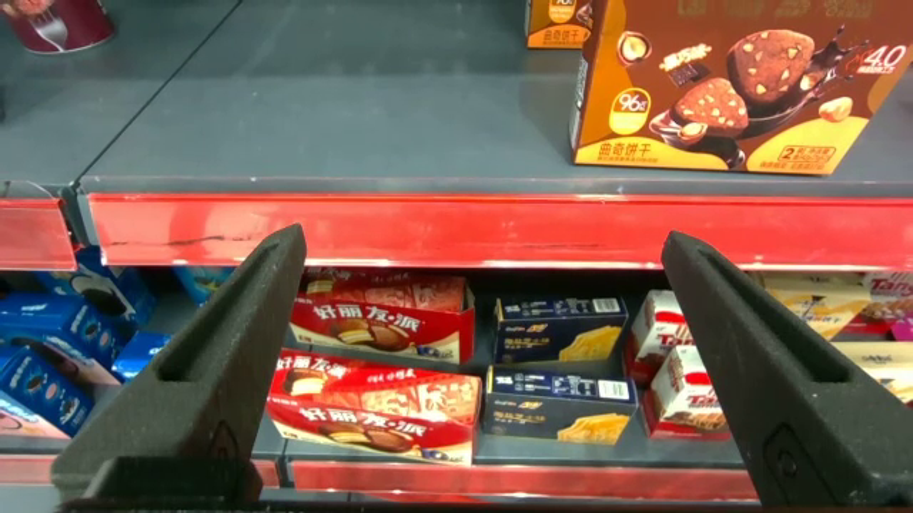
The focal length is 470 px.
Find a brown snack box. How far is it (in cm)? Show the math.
Location: (718, 90)
Endpoints: (577, 87), (892, 87)
Size in pixels = 892 - 577 = 315 px
Actual size ≈ 14.3 cm
Depth = focal length · actual size / size in pixels = 470 · 14.3 / 315 = 21.3 cm
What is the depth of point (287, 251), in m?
0.11
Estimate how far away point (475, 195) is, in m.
0.25
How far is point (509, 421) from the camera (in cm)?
54.3
